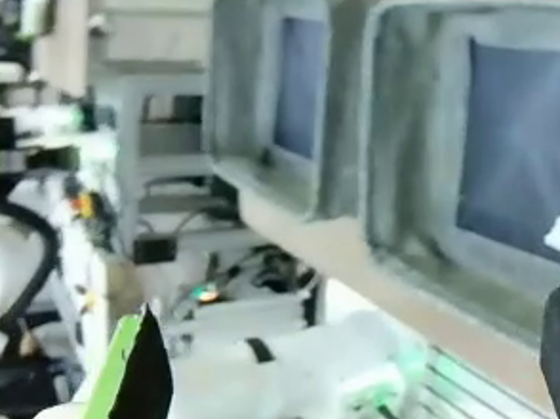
Estimate depth: the point at (279,239). (in cm) Roughly is fine.
91 centimeters
How far would I have to move to get from the point at (218,370) to the point at (252,86) in a straight line, in cm? Roughly is fine.
36 centimeters
Estimate the distance from the camera to the point at (334,130). (in cm) Roughly is fine.
62 centimeters
Now find how far the point at (279,239) is from the point at (349,0). (in cm) Roughly is fine.
38 centimeters
quick q: the point at (193,231) farther from cam than the point at (349,0)?
Yes
